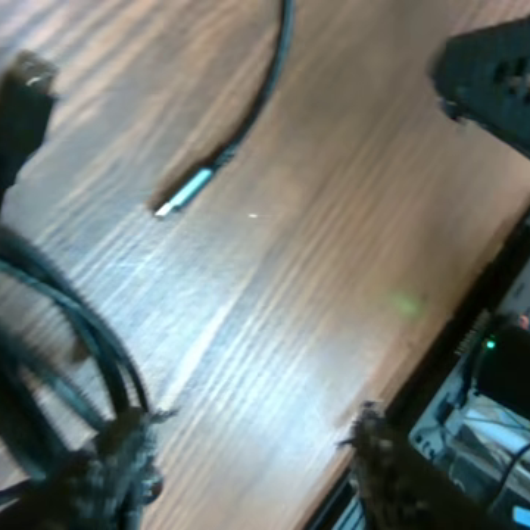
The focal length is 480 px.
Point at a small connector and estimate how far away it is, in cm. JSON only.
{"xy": [19, 115], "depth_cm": 15.6}
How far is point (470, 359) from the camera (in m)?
0.367
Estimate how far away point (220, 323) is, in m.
0.242
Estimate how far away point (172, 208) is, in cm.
20.3
